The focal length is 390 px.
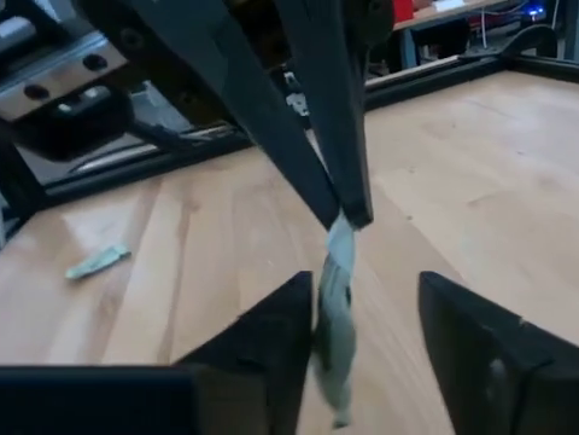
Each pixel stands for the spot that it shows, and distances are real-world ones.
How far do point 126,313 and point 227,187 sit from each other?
0.651 feet

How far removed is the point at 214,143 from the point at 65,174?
238 mm

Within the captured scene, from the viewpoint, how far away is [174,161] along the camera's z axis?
0.566 metres

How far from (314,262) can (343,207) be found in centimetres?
21.2

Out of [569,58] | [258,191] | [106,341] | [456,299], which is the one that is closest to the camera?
[456,299]

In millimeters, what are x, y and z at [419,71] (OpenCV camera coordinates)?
(213, -238, 625)

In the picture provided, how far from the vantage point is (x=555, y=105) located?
0.416m

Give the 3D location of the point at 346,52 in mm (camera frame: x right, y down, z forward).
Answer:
(12, -35, 82)

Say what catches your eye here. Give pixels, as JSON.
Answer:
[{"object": "pale Stevia sachet", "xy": [334, 317]}]

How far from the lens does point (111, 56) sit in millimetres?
122

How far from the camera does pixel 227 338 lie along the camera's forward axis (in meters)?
0.069

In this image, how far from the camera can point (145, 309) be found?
0.299m

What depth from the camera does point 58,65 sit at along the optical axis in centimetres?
12.2

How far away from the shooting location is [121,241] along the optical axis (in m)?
0.415

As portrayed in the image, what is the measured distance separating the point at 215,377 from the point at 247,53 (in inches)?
2.74

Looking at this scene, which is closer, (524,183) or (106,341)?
(106,341)

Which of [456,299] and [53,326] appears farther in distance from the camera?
[53,326]

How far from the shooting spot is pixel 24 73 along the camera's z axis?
0.410 feet
